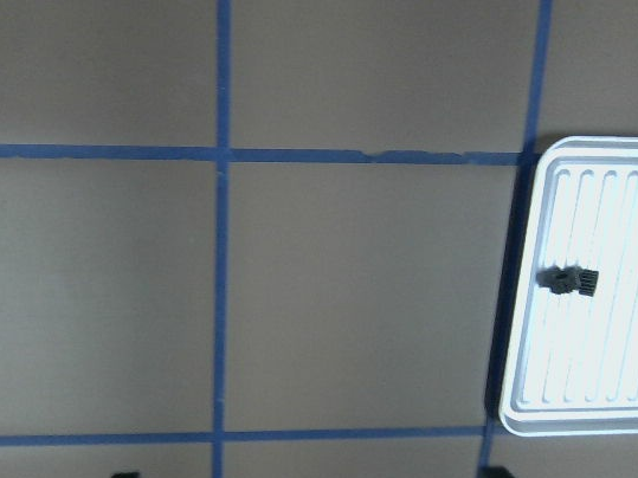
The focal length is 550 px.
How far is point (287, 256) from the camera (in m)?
0.440
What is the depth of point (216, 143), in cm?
41.4
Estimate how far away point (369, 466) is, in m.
0.496
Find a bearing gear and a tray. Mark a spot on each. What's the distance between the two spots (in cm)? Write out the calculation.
Bearing gear: pixel (571, 279), depth ≈ 44.8 cm
Tray: pixel (594, 383), depth ≈ 48.9 cm
Gap in the image plane ≈ 10.3 cm
Depth gap = 48.9 − 44.8 = 4.1 cm
Total distance = √(gap in the image plane² + depth gap²) = √(10.3² + 4.1²) = 11.1 cm
